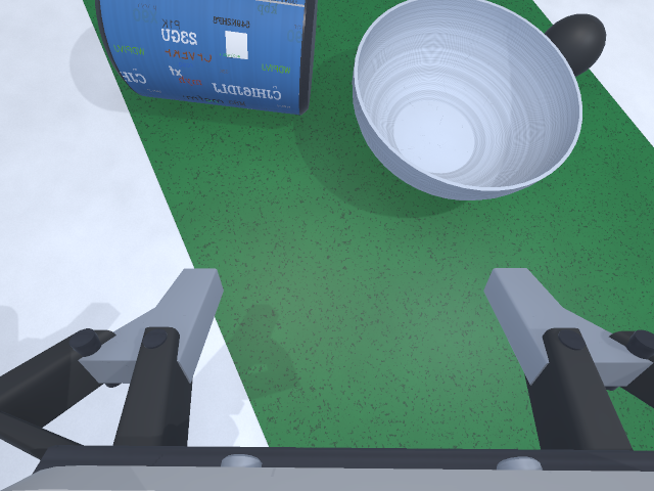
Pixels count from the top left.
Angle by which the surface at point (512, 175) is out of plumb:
37°
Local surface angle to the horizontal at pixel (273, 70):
64°
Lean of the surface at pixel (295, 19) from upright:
63°
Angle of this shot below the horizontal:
73°
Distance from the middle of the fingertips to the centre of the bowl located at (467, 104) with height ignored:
14.8 centimetres
